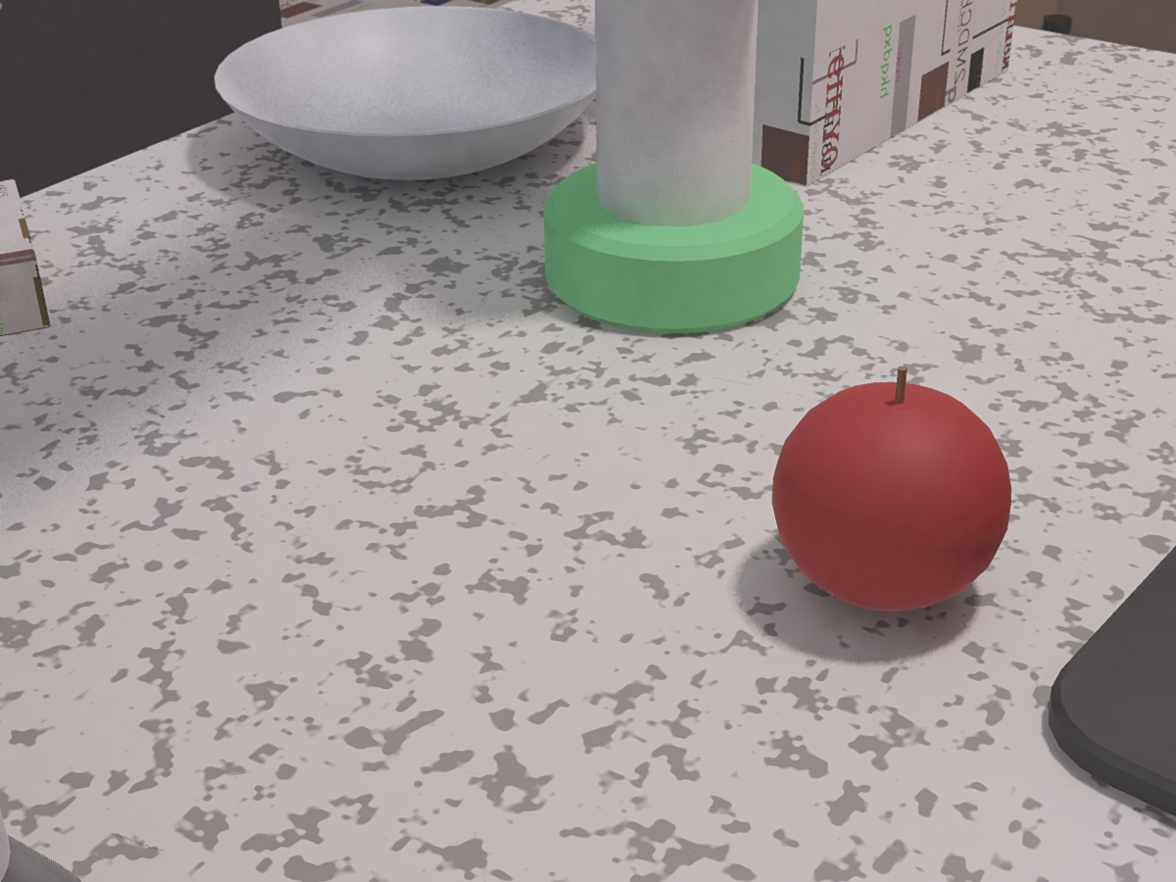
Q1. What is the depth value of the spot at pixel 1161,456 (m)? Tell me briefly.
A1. Close to 0.529 m.

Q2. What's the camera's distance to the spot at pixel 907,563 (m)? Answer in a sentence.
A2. That's 0.430 m.

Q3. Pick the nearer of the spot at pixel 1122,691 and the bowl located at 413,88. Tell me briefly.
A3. Going with the spot at pixel 1122,691.

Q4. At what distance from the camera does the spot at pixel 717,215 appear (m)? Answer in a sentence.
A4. Its depth is about 0.604 m.

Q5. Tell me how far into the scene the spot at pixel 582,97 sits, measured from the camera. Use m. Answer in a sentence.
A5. The camera is 0.710 m from the spot at pixel 582,97.

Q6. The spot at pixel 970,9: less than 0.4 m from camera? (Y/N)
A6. N

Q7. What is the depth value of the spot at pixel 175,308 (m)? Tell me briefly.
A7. About 0.629 m.

